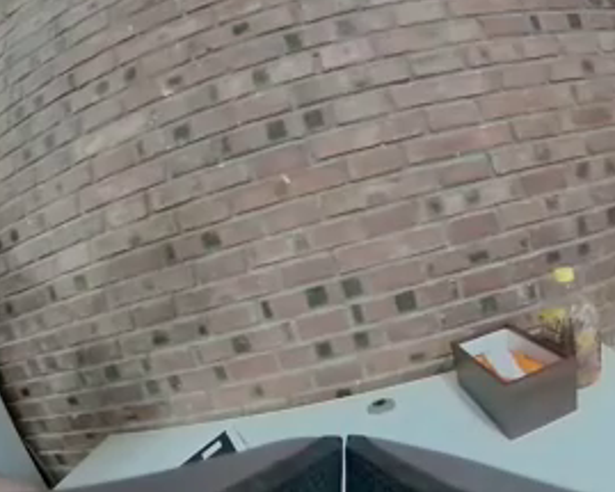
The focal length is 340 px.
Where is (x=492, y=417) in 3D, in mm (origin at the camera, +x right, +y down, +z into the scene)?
(293, 276, 464)

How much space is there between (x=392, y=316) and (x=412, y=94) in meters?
0.467

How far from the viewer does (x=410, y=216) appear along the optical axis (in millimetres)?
681

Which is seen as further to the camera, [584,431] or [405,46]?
[405,46]

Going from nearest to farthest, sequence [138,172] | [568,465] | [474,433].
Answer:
[568,465] → [474,433] → [138,172]

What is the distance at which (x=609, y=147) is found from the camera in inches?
24.09

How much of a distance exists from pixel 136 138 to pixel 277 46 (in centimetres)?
36.5

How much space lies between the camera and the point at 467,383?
0.553m

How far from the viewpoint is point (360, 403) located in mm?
661

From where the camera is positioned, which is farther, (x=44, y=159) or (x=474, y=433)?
(x=44, y=159)

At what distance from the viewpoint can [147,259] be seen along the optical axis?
752 mm

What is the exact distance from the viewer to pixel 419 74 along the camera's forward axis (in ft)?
2.146

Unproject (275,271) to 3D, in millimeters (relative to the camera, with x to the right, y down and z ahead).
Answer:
(-68, 52, 722)

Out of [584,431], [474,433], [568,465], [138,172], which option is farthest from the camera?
[138,172]

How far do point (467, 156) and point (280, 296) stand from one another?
1.610ft

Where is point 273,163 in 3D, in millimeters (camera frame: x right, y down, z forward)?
(-71, -169, 703)

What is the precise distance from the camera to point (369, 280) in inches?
27.65

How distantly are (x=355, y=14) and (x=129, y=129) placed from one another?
1.801 feet

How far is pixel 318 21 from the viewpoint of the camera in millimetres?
667

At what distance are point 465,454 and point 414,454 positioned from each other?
17.85 inches

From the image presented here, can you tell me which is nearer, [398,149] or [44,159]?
[398,149]

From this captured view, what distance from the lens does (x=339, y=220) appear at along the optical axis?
0.699 meters

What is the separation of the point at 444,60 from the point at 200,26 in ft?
1.750
